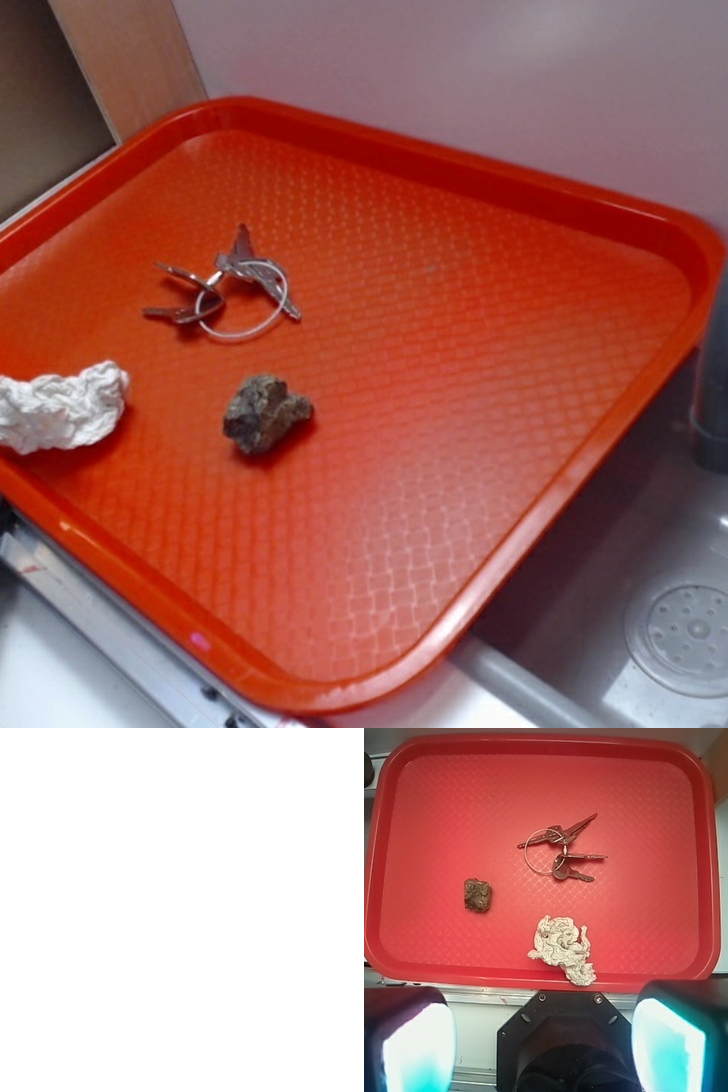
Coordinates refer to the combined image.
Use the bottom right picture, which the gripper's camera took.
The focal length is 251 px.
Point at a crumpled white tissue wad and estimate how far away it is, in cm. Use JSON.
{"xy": [564, 948], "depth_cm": 26.0}
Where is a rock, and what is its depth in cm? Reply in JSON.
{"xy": [478, 895], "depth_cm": 28.6}
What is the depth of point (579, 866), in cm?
29.8
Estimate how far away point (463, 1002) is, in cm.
28.8
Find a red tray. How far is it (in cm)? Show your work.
Location: (416, 955)
Endpoints: (366, 855), (716, 869)
Apparent span = sqrt((716 - 366)^2 + (869 - 855)^2) = 350 px
Actual span: about 41.8 cm
Distance from the camera = focal length * actual span / apparent span = 251 * 41.8 / 350 = 30.0 cm
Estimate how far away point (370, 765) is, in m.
0.313
